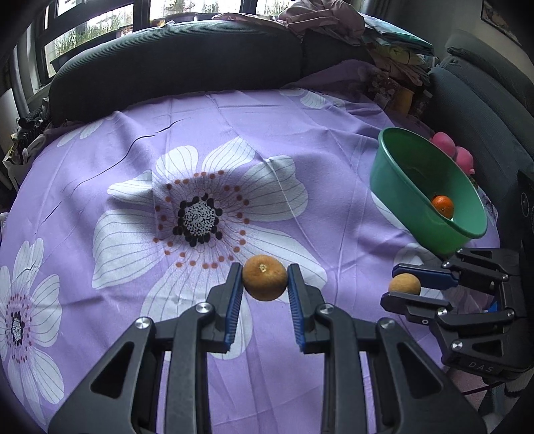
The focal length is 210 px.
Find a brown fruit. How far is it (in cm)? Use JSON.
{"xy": [264, 277], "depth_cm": 10.5}
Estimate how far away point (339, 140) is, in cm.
31.3
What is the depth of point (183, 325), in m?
0.07
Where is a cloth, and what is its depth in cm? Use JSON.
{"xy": [300, 133], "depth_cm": 32.2}
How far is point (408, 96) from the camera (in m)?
0.53
